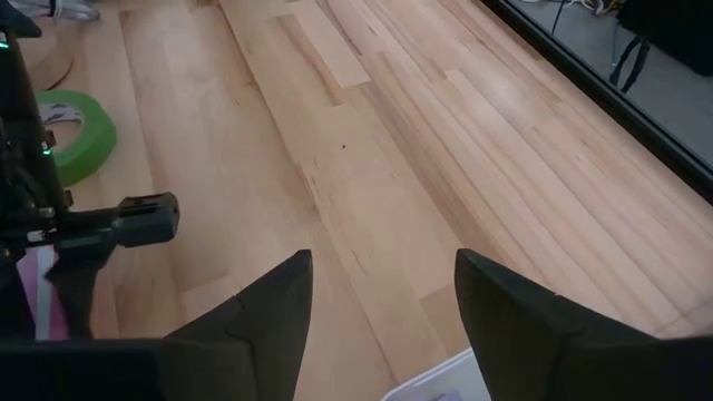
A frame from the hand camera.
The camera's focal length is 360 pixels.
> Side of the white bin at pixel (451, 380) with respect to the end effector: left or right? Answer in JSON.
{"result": "right"}
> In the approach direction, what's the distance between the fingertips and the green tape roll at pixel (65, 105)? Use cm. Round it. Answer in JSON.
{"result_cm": 30}
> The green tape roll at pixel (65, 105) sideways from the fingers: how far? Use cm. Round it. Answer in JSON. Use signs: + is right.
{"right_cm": -32}
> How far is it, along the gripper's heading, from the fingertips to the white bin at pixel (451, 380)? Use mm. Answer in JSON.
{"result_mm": 83}
